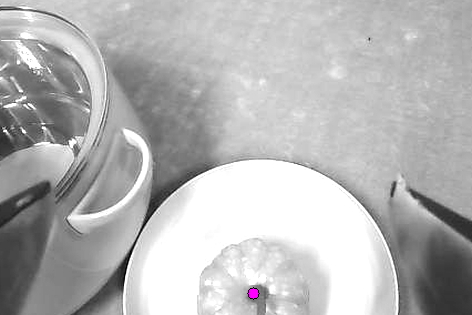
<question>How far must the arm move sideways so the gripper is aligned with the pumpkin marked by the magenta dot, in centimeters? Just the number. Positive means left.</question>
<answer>-2</answer>
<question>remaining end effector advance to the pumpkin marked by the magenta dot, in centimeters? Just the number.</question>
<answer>14</answer>
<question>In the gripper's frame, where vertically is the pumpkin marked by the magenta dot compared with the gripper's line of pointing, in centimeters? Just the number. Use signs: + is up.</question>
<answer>-16</answer>
